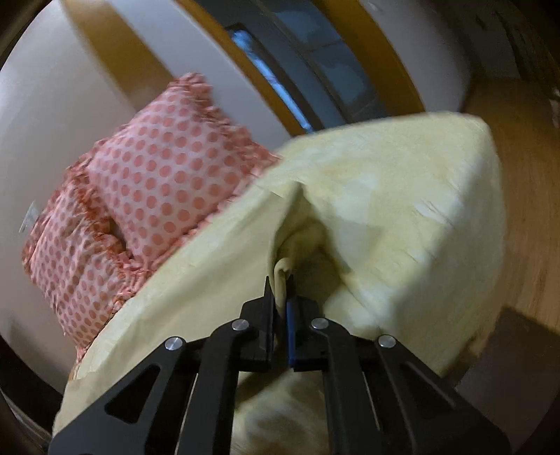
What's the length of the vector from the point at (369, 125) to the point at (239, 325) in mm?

approximately 320 mm

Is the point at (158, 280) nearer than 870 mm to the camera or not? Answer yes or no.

yes

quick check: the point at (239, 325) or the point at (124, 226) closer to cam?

the point at (239, 325)

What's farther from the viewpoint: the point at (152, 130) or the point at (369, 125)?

the point at (152, 130)

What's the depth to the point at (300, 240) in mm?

approximately 133 mm

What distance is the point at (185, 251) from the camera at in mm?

approximately 380 mm

